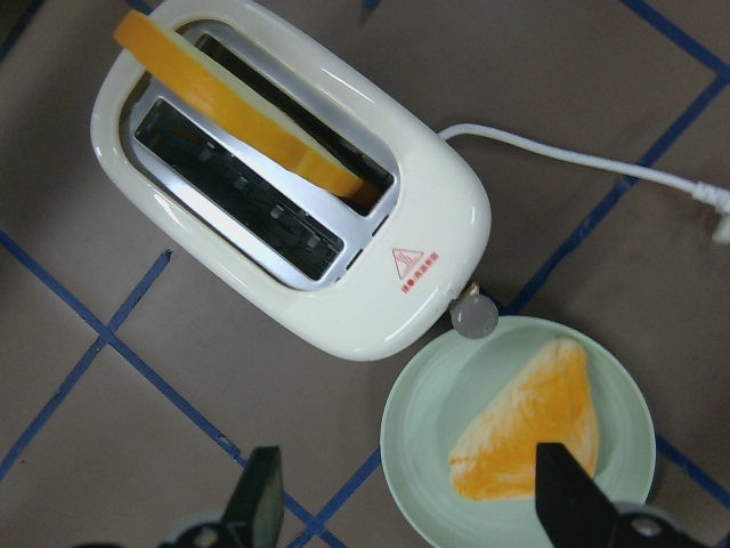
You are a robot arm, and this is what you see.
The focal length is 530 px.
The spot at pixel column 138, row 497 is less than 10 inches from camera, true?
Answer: no
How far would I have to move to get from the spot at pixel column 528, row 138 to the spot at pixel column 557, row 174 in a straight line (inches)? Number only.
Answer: 1.4
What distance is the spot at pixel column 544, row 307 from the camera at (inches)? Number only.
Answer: 16.0
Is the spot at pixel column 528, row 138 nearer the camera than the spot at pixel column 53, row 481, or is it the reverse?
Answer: spot at pixel column 528, row 138
